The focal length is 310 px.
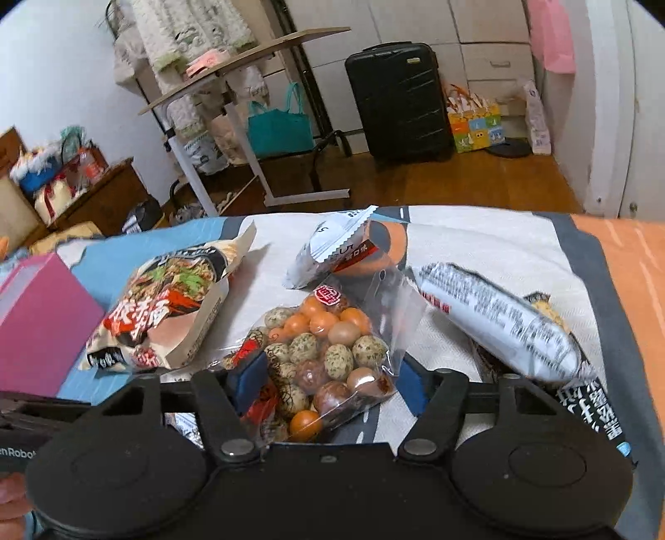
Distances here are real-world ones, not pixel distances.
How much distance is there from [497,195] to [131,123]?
185.7 centimetres

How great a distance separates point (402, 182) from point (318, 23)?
0.833 metres

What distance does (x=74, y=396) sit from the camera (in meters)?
0.233

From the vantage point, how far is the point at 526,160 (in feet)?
3.482

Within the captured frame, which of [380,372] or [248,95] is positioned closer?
[380,372]

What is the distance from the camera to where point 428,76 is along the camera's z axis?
3.067ft

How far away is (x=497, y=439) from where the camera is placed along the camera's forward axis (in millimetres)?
53

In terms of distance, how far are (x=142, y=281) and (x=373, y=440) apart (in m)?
0.237

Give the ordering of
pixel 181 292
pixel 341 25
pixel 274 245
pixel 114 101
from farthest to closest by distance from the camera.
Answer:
pixel 114 101 → pixel 341 25 → pixel 274 245 → pixel 181 292

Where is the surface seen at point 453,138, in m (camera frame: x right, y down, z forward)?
(0.564, -0.672, 1.188)

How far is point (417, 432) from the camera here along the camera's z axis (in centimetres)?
6.3

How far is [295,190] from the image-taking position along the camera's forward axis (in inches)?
51.25

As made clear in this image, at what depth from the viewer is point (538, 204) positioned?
2.813 feet

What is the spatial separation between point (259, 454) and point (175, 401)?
0.042 meters

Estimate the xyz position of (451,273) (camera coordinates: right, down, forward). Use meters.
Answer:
(0.057, -0.007, 0.134)

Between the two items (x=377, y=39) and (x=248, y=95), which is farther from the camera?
(x=248, y=95)

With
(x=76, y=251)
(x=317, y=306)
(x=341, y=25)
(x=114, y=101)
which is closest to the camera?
(x=317, y=306)

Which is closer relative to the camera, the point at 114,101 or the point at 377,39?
the point at 377,39

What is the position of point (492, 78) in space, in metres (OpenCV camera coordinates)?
(0.747, -0.951, 1.013)

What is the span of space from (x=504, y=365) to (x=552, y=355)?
0.039 metres

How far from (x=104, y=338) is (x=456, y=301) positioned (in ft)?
0.892

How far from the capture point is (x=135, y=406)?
0.239 feet

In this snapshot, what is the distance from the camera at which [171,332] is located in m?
0.188
